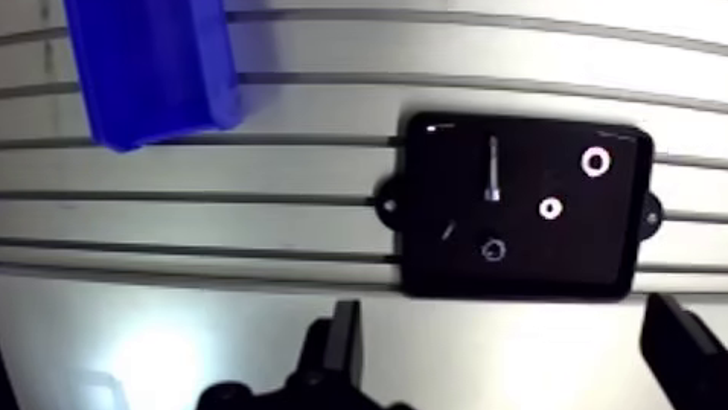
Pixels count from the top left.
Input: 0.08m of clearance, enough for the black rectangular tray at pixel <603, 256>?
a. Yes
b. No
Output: b
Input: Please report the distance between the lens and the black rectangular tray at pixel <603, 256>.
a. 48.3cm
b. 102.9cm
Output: a
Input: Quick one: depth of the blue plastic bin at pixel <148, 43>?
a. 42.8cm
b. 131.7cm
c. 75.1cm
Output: a
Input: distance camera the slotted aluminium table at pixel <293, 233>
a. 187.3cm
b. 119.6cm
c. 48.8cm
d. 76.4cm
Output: c
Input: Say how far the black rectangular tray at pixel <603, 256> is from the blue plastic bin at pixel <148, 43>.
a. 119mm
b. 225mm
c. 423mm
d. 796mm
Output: c
